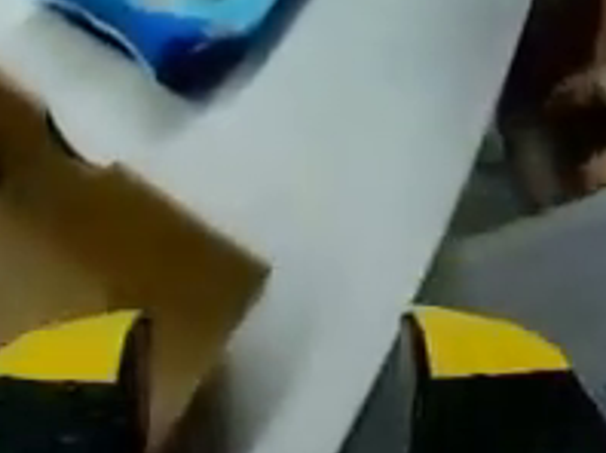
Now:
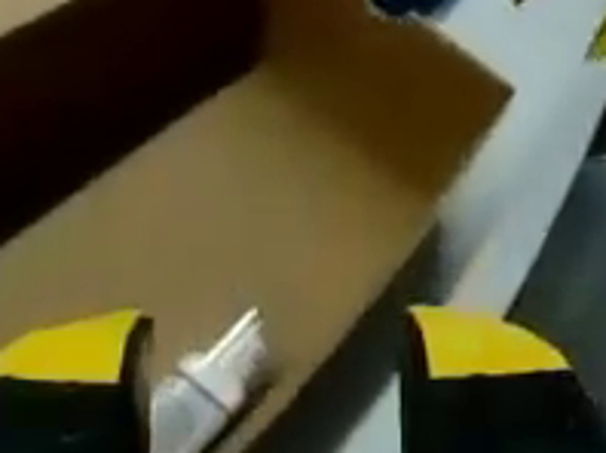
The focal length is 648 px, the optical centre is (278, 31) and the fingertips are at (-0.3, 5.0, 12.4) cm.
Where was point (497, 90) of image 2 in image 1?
[239, 259]
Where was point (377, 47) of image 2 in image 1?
[81, 196]
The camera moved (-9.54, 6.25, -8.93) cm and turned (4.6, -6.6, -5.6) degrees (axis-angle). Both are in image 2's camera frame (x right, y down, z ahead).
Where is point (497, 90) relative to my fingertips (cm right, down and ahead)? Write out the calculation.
Match in image 1: (239, 259)
Lens distortion: small
With the camera's turn undone = (239, 259) rotated by (-4.6, 6.6, 5.6) degrees = (288, 317)
Disparity in y = 317 - 90 = 227 px
Pixels from centre = 317 - 31 = 286 px
Depth = (focal length * move down - pixels from centre * move ahead) / disparity = (648 * 6.25 - 286 * (-8.93)) / 227 = (4050 - (-2553.98)) / 227 = 6603.98 / 227 = 29.1 cm
Right of the camera ≈ 10.3 cm
Down from the camera ≈ 2.8 cm
From the fingertips = (right, down, depth) - fingertips = (10.3, 2.8, 29.1) - (-0.3, 5.0, 12.4) = (10.6, -2.2, 16.7) cm
Is that point where the fingertips would close? no
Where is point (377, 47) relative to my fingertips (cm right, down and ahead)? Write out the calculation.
Match in image 1: (81, 196)
Lens distortion: large, but it has little effect on this depth
With the camera's turn undone = (81, 196) rotated by (-4.6, 6.6, 5.6) degrees = (139, 230)
Disparity in x = 139 - 377 = -238 px
Pixels from centre = 139 - 278 = -139 px
Depth = (focal length * move right - pixels from centre * move ahead) / disparity = (648 * (-9.54) - (-139) * (-8.93)) / (-238) = (-6181.92 - 1241.27) / (-238) = -7423.19 / (-238) = 31.2 cm
Right of the camera = (x - centre x) * depth / focal length = (377 - 278) * 31.2 / 648 = 4.8 cm
Down from the camera = (y - centre y) * depth / focal length = (47 - 31) * 31.2 / 648 = 0.8 cm
From the fingertips = (right, down, depth) - fingertips = (4.8, 0.8, 31.2) - (-0.3, 5.0, 12.4) = (5.1, -4.2, 18.8) cm
Is that point where the fingertips would close? no
